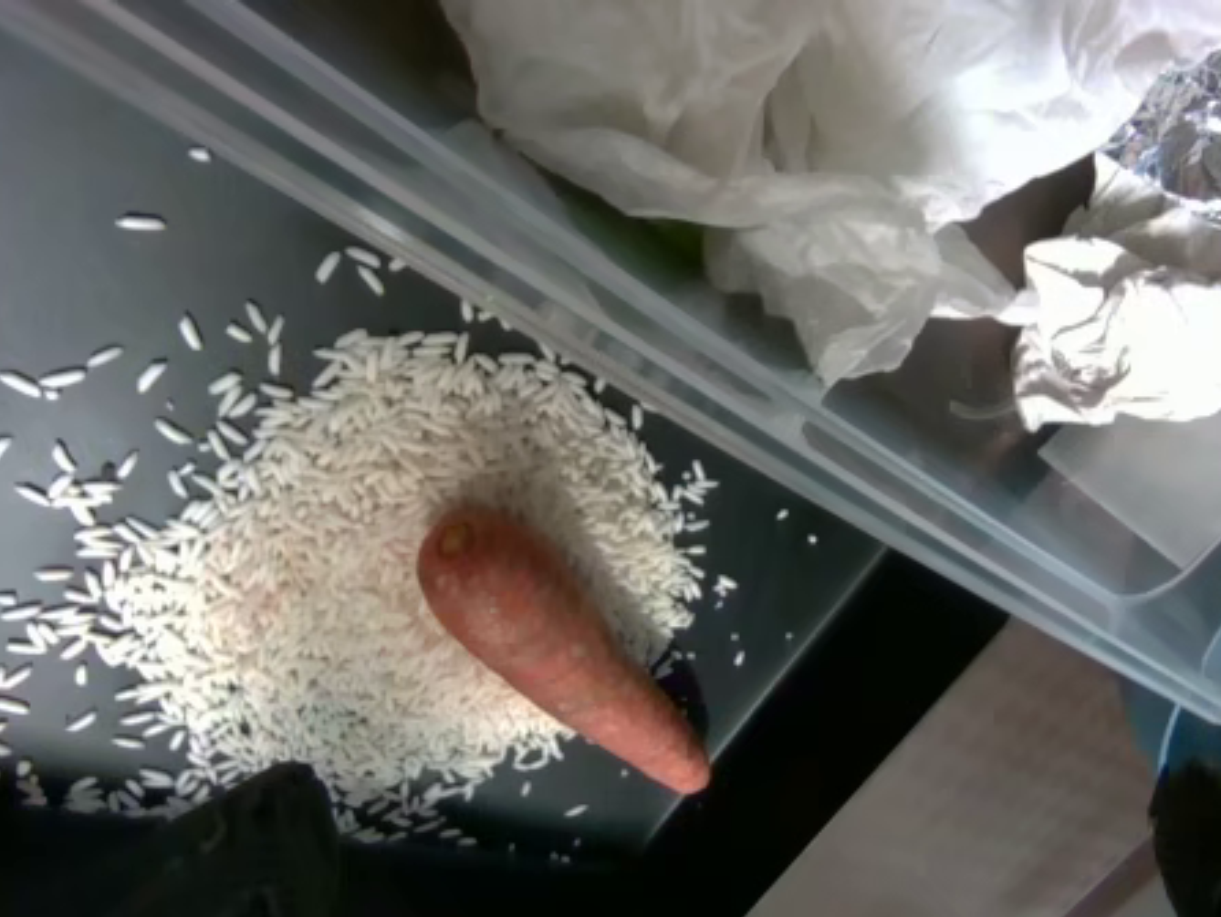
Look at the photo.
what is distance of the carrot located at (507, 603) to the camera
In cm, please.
18.1 centimetres
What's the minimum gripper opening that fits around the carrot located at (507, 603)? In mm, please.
23 millimetres
